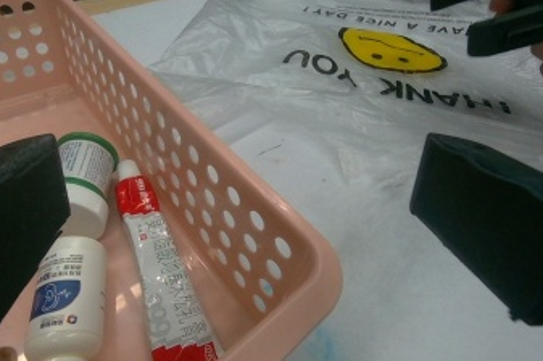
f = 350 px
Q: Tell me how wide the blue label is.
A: Approx. 1.2 cm.
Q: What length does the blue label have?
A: Approx. 2.0 cm.
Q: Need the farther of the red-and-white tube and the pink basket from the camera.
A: The pink basket.
